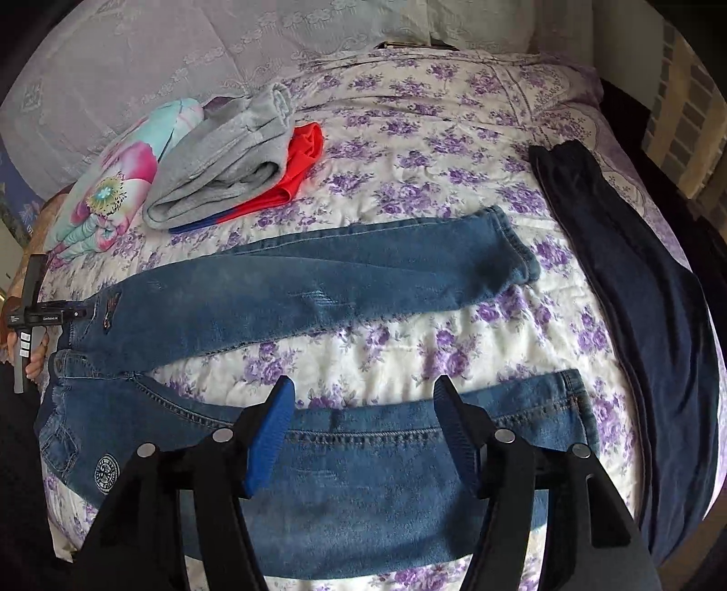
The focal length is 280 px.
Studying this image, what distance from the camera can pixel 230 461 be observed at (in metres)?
0.065

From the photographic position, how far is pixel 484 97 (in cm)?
38.6

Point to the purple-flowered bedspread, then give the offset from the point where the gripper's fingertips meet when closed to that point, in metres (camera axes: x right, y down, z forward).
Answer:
(455,150), offset (0.137, -0.282, 0.237)

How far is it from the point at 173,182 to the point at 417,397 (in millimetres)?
371

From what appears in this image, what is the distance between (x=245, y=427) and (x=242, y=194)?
0.329 m

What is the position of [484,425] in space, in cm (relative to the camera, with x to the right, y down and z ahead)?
(3.8, 3.7, 7.9)

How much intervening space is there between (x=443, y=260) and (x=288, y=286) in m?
0.143

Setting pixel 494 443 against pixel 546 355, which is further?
pixel 546 355

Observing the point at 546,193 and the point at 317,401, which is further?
the point at 546,193

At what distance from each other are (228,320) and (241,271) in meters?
0.049

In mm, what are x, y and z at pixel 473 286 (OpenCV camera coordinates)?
(96, -21, 236)

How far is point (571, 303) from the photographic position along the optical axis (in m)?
0.228

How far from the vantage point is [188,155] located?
0.256 meters

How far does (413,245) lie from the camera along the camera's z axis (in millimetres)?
266

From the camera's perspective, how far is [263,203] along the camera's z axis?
34.1 centimetres

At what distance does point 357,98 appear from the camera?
0.419 metres

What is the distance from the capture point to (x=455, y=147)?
1.213 ft

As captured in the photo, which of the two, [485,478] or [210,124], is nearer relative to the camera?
[485,478]
